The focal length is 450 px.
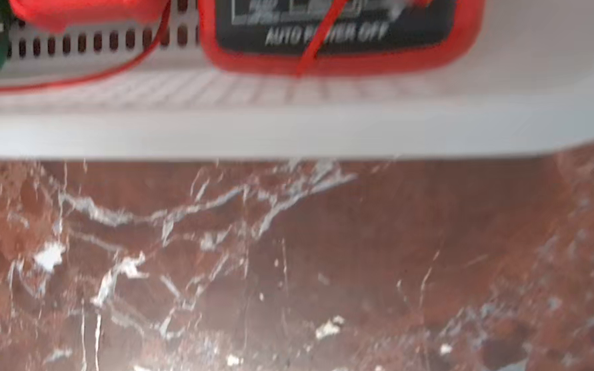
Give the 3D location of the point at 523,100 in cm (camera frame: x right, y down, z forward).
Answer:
(5.0, -1.9, 12.9)

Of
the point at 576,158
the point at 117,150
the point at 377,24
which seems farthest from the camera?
the point at 576,158

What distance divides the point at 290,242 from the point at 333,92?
111mm

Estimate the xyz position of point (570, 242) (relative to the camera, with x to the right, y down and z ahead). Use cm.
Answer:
(10.8, 2.2, 23.7)

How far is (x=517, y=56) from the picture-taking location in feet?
0.482

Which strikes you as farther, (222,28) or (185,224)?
(185,224)

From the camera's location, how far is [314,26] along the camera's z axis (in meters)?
0.152

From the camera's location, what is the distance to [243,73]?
0.165 m

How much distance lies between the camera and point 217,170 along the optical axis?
0.234m

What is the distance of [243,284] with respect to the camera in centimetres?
24.0

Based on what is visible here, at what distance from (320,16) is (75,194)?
16.6 centimetres

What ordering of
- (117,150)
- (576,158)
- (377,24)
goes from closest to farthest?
(117,150)
(377,24)
(576,158)

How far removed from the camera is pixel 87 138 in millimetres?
129

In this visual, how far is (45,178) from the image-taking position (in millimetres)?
235

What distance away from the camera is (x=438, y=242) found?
23.7 centimetres

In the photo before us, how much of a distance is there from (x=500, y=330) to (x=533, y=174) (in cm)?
6.6

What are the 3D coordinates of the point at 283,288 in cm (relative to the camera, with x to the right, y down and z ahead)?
(-0.9, 4.9, 23.9)

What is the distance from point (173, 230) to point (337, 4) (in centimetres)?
14.6

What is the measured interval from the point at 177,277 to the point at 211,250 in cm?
2.4

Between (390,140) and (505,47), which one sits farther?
(505,47)

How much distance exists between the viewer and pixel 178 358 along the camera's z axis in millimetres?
243

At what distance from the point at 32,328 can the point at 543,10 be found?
273 millimetres

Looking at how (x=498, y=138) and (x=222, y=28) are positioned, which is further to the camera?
(x=222, y=28)
